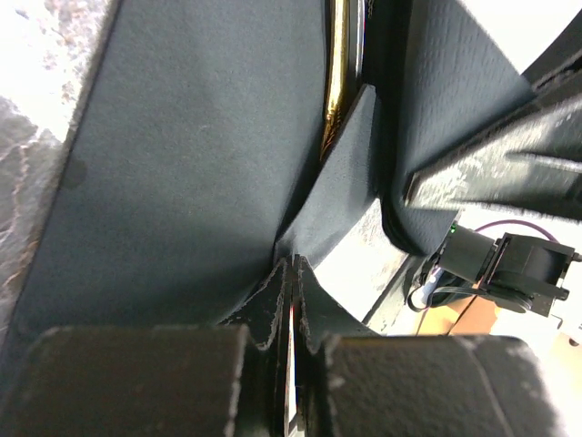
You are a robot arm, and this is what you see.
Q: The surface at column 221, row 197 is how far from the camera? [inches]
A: 4.1
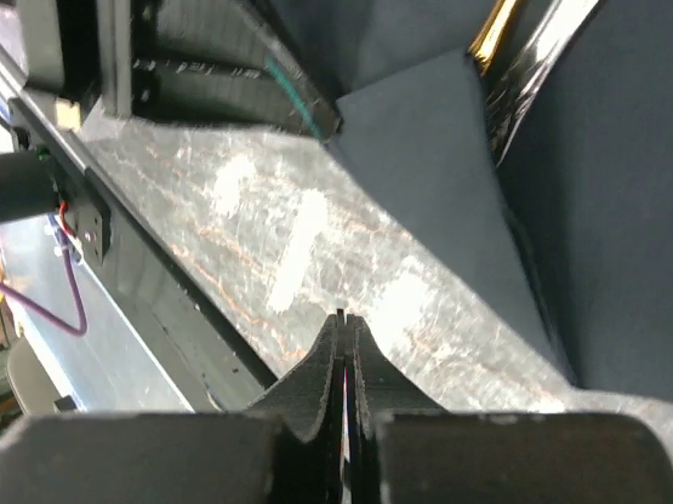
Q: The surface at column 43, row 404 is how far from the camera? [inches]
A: 51.6
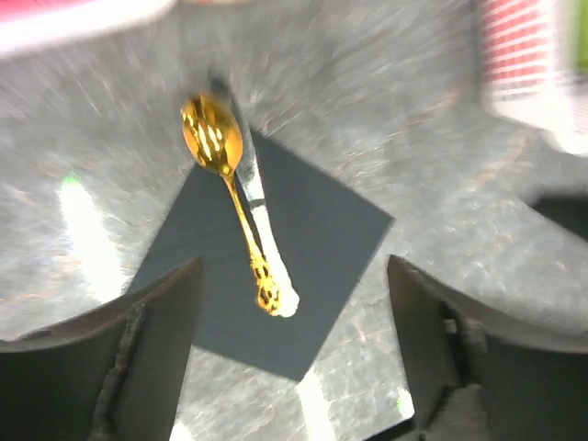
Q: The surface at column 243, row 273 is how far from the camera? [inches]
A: 13.3
